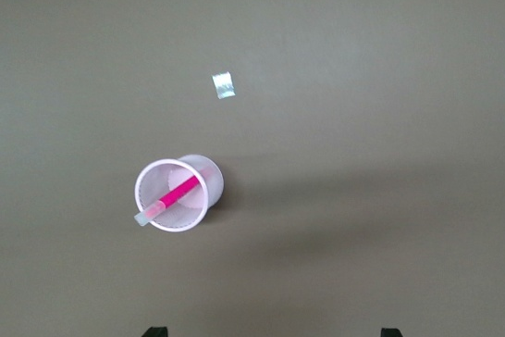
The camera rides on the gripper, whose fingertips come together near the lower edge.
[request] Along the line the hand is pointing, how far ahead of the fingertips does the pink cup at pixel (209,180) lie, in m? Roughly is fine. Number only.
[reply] 0.30
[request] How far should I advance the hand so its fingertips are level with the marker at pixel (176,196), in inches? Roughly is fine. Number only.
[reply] 12
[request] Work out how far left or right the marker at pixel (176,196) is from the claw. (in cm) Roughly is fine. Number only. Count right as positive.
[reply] -15
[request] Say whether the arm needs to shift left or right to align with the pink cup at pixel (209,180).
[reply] left
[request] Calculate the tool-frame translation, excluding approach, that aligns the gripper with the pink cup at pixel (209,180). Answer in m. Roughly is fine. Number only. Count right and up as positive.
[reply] -0.10, 0.06
